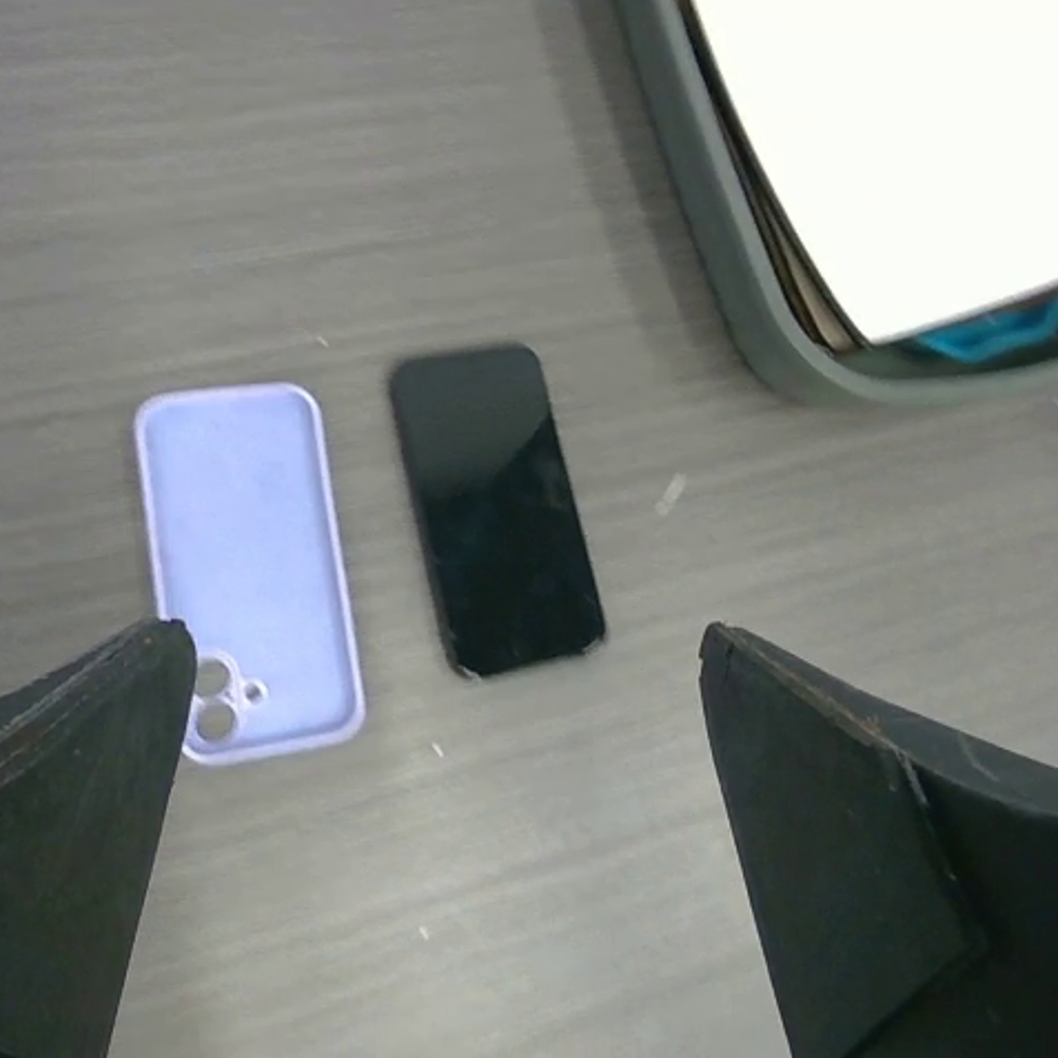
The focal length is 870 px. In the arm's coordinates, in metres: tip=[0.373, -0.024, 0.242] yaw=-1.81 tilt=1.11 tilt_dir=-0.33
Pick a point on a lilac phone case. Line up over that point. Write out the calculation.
Lilac phone case: pixel (238, 509)
Where the gripper would land: (357, 691)
Error right in the image ~ -0.051 m
Error up in the image ~ 0.076 m
Image right, in the arm's axes = (cos(yaw), sin(yaw)) = (cos(-1.81), sin(-1.81)) = (-0.237, -0.972)
Image up, in the arm's axes = (-sin(yaw), cos(yaw)) = (0.972, -0.237)
Move = error right * image right + error up * image up = -0.051 * (-0.237, -0.972) + 0.076 * (0.972, -0.237) = (0.086, 0.032) m
Goal = tip + move = (0.373, -0.024) + (0.086, 0.032) = (0.459, 0.008) m
Length of the move = sqrt(0.086**2 + 0.032**2) = 0.092 m
Lined up before moving (within 0.02 m)? 0.092 >= 0.02, so no
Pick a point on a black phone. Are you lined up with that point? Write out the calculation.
Black phone: pixel (495, 509)
Where the gripper would land: (357, 691)
Error right in the image ~ 0.059 m
Error up in the image ~ 0.079 m
Image right, in the arm's axes = (cos(yaw), sin(yaw)) = (cos(-1.81), sin(-1.81)) = (-0.237, -0.972)
Image up, in the arm's axes = (-sin(yaw), cos(yaw)) = (0.972, -0.237)
Move = error right * image right + error up * image up = 0.059 * (-0.237, -0.972) + 0.079 * (0.972, -0.237) = (0.063, -0.076) m
Goal = tip + move = (0.373, -0.024) + (0.063, -0.076) = (0.436, -0.100) m
Length of the move = sqrt(0.063**2 + (-0.076)**2) = 0.099 m
Lined up (within 0.02 m)? 0.099 >= 0.02, so no
